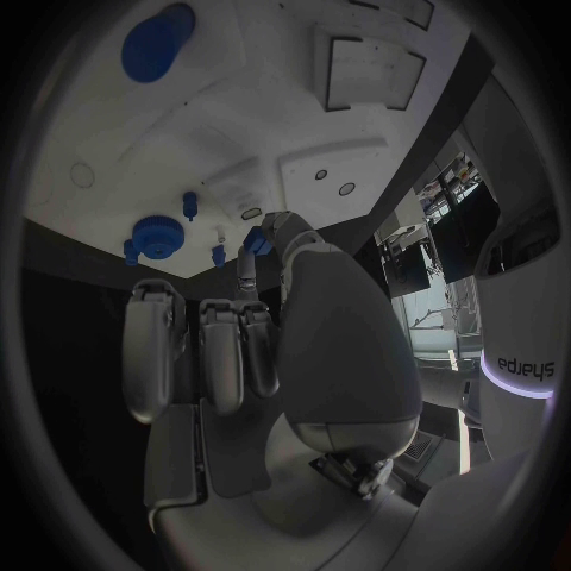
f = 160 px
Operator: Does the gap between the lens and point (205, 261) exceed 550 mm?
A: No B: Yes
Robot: A
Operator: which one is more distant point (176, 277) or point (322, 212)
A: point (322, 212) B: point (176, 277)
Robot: B
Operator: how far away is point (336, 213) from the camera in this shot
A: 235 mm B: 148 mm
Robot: A
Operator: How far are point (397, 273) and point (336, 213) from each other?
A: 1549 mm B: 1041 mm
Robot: A
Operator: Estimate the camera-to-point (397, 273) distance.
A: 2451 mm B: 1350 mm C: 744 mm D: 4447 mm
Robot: B
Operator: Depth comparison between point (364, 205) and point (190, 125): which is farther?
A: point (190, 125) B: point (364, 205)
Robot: B
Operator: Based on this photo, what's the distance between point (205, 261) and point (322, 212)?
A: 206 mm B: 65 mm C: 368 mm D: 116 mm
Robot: A
